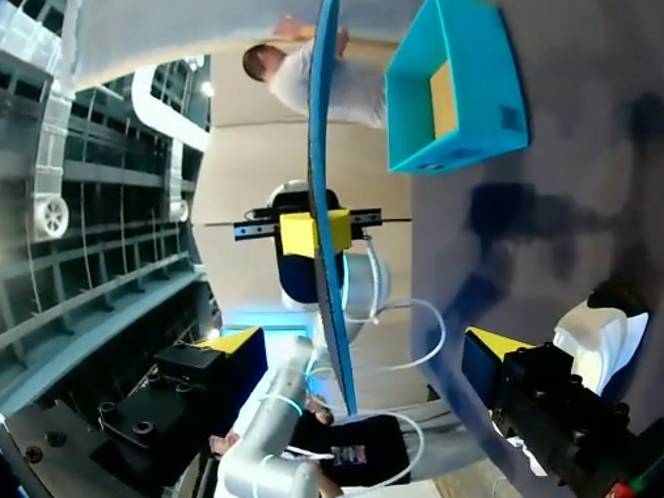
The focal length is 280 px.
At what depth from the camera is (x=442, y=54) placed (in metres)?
0.508

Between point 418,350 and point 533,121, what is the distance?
813mm

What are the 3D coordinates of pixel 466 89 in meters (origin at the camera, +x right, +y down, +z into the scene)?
(0.188, -0.227, 0.311)

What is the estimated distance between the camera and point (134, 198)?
476.4cm

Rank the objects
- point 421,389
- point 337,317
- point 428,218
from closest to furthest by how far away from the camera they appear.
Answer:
point 337,317, point 428,218, point 421,389

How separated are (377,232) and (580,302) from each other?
1425 millimetres

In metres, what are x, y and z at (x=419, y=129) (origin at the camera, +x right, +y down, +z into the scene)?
(0.234, -0.327, 0.673)

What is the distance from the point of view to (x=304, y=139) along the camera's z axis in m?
1.740

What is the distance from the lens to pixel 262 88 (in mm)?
1635

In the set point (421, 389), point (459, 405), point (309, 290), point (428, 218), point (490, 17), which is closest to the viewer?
point (309, 290)

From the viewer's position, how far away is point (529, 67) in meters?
0.282

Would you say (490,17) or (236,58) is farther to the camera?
(236,58)

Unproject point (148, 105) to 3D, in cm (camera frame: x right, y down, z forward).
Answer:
(-341.5, -246.0, 366.7)

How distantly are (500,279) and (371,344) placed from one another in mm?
1745

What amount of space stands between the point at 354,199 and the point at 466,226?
112.4 centimetres

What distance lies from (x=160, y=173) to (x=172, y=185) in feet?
1.428

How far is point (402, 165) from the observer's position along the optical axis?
58.1cm

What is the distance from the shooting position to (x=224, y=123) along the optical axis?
174.0 centimetres

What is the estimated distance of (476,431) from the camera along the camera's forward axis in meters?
0.481

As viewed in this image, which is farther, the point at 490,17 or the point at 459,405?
the point at 459,405

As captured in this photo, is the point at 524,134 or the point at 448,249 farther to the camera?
the point at 448,249

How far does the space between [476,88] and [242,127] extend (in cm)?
178.6

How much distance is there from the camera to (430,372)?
792 mm
